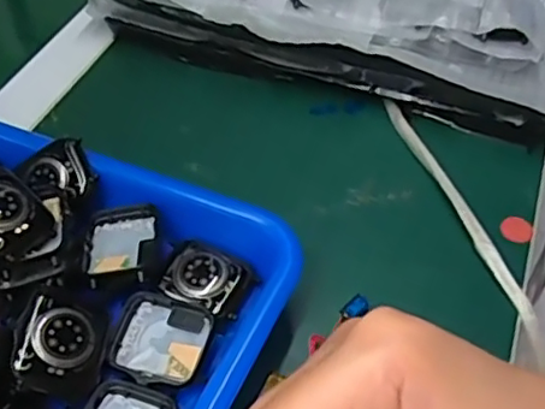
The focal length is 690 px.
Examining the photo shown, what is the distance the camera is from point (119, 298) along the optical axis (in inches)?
12.07

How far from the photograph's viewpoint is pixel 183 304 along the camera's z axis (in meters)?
0.307

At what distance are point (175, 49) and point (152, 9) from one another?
0.029 meters

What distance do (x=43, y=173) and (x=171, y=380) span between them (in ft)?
0.407

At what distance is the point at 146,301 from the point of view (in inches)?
12.09

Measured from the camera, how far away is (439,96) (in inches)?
16.20

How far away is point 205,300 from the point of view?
30.9cm

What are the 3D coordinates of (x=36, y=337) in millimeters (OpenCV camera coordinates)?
(-93, 52, 273)

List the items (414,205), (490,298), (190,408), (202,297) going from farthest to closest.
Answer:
(414,205)
(490,298)
(202,297)
(190,408)

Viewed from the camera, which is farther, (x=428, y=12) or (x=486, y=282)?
(x=428, y=12)

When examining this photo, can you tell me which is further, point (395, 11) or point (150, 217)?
point (395, 11)

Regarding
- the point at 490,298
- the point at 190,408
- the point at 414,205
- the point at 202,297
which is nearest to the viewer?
the point at 190,408

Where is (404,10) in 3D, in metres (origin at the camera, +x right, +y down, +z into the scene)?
(0.076, -0.112, 0.402)

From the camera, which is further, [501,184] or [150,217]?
[501,184]

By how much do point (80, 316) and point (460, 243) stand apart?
19.5 cm

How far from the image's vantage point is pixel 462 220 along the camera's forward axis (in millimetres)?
368

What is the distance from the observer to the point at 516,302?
1.106 ft

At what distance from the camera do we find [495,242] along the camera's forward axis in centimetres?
35.7

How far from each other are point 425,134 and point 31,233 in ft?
0.752

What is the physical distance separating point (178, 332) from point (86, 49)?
0.838ft

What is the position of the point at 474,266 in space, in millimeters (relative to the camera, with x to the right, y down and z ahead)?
(103, 32, 355)

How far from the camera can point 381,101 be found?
424mm

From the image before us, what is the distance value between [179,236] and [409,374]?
0.180 meters
